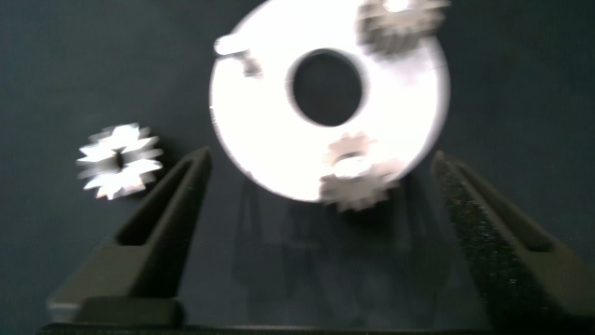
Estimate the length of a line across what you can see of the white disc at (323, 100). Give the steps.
Physical size ≈ 14.5 cm
Opposite edges: (211, 100), (447, 100)
Size in the image = 447 - 211 = 236 px
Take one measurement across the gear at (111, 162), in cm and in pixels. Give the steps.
Physical size ≈ 4.1 cm
Opposite edges: (83, 171), (157, 149)
Size in the image = sqrt((157 - 83)^2 + (171 - 149)^2) = 77 px
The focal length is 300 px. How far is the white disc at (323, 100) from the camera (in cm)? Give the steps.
Distance = focal length * physical size / size in the image = 300 * 14.5 / 236 = 18.4 cm
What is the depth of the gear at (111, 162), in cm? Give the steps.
Distance = focal length * physical size / size in the image = 300 * 4.1 / 77 = 16.0 cm
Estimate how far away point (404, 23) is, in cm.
15.4
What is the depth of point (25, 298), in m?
0.188
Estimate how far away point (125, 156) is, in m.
0.170
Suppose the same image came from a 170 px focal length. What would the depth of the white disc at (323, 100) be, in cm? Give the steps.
Distance = focal length * physical size / size in the image = 170 * 14.5 / 236 = 10.4 cm
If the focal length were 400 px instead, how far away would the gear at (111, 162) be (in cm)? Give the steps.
Distance = focal length * physical size / size in the image = 400 * 4.1 / 77 = 21.3 cm
